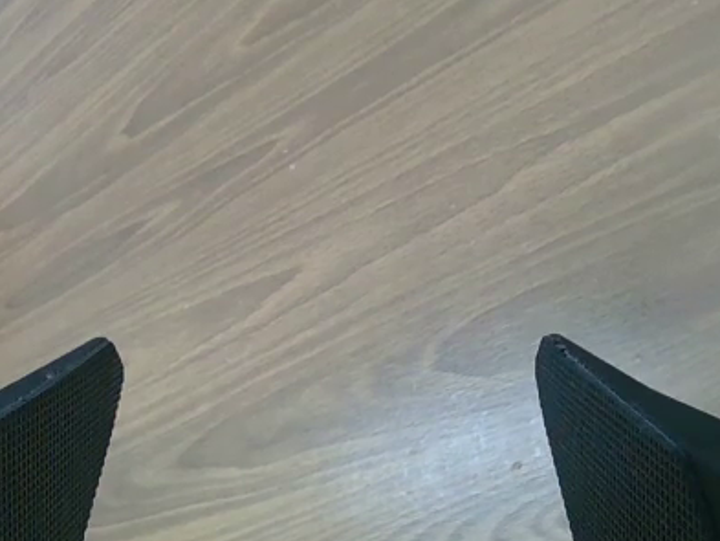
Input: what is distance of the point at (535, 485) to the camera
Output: About 258 mm.
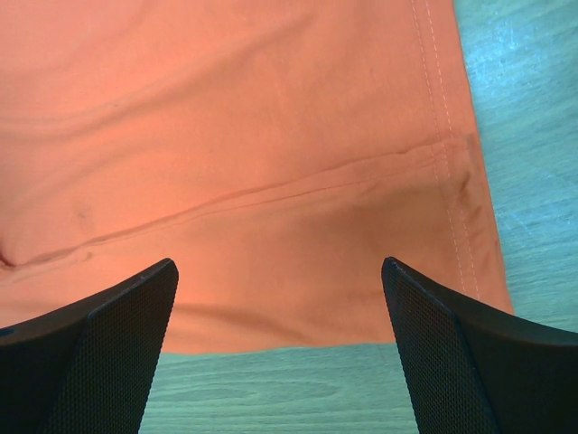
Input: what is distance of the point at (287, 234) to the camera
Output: About 219 mm.
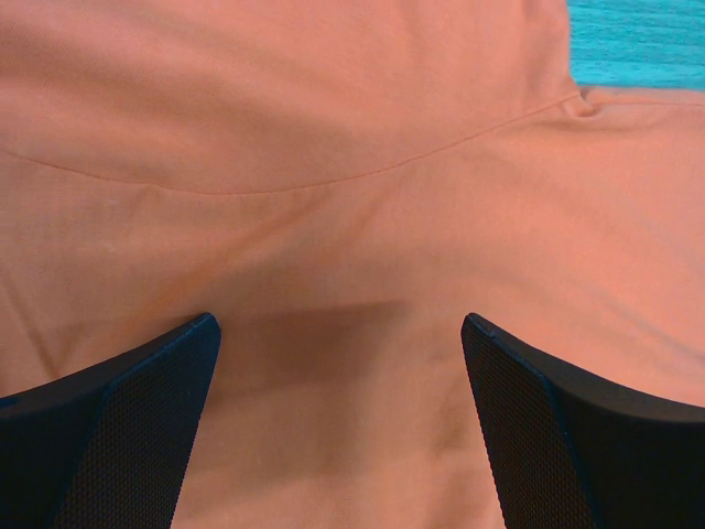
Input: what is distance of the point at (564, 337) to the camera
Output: About 204 mm.
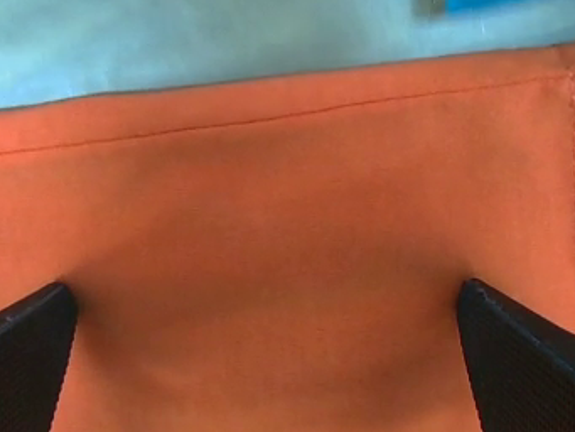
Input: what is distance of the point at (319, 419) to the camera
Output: About 162 mm.
